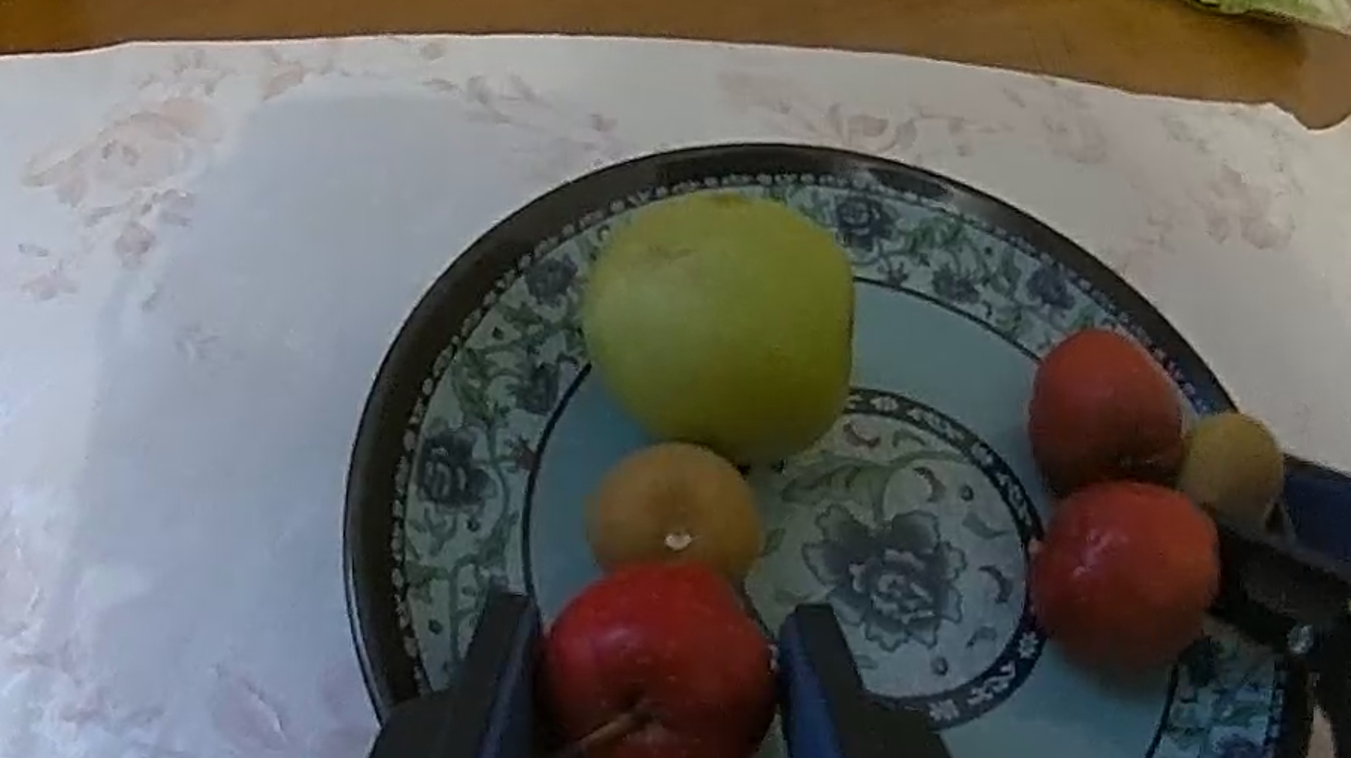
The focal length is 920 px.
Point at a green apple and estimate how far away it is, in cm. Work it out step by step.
Pixel: (718, 304)
Endpoints: (584, 301), (851, 348)
Size in the image = sqrt((851 - 584)^2 + (348 - 301)^2) = 271 px
Physical size: about 4.1 cm
Distance from the camera = focal length * physical size / size in the image = 920 * 4.1 / 271 = 13.9 cm
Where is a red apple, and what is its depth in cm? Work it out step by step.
Pixel: (660, 641)
Endpoints: (565, 742), (753, 620)
Size in the image = sqrt((753 - 565)^2 + (742 - 620)^2) = 224 px
Physical size: about 2.7 cm
Distance from the camera = focal length * physical size / size in the image = 920 * 2.7 / 224 = 11.1 cm
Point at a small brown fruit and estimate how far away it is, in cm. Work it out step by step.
Pixel: (669, 507)
Endpoints: (589, 502), (759, 516)
Size in the image = sqrt((759 - 589)^2 + (516 - 502)^2) = 171 px
Physical size: about 2.4 cm
Distance from the camera = focal length * physical size / size in the image = 920 * 2.4 / 171 = 12.9 cm
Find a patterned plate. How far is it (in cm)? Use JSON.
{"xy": [485, 439], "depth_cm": 14.8}
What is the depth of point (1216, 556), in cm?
13.3
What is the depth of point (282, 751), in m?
0.120
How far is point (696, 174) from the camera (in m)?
0.184
